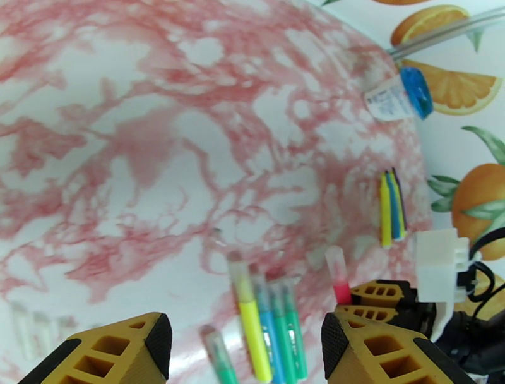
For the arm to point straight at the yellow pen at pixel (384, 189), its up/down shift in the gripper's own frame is 8.6 centimeters down.
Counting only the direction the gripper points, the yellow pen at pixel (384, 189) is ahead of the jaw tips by 28.9 centimeters.
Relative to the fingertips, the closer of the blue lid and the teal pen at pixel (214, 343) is the teal pen.
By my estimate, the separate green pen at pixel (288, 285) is 24.7 centimeters from the camera.
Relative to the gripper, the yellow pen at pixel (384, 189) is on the right.
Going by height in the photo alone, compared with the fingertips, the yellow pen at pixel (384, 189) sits higher.
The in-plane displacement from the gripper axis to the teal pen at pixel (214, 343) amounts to 2.9 centimeters left and 11.5 centimeters down.
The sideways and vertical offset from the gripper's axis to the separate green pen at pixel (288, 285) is 3.8 centimeters right and 10.7 centimeters down.
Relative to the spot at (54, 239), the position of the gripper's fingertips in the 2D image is lower.
